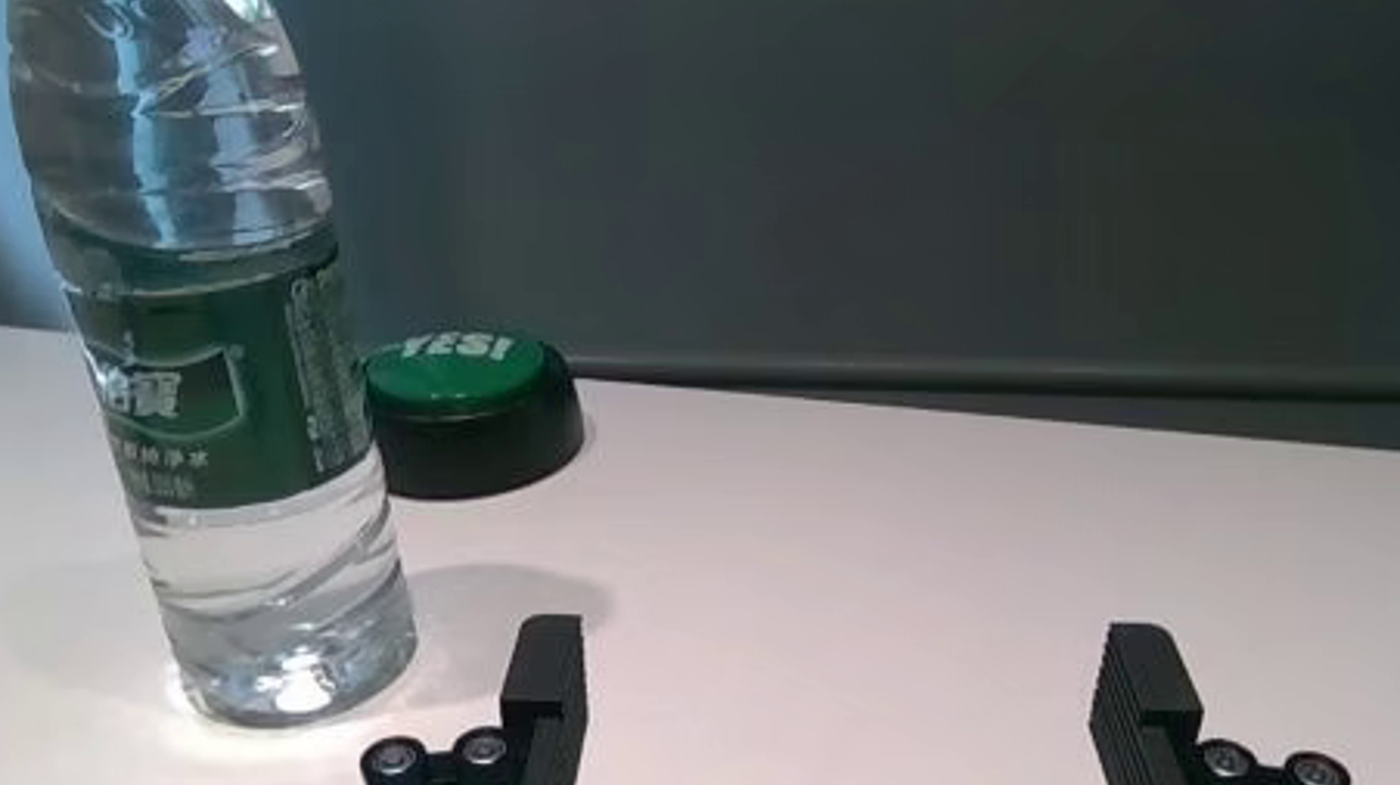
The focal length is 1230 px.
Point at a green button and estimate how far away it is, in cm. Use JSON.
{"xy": [454, 367], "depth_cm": 42.2}
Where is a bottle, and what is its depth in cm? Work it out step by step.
Location: (156, 94)
Edges: (68, 303), (332, 233)
Apparent size = √((332 − 68)² + (303 − 233)²) = 273 px
Physical size ≈ 5.7 cm
Distance = focal length × physical size / apparent size = 1230 × 5.7 / 273 = 25.7 cm
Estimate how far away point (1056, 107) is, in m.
0.882
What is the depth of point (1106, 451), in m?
0.446
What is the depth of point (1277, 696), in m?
0.327
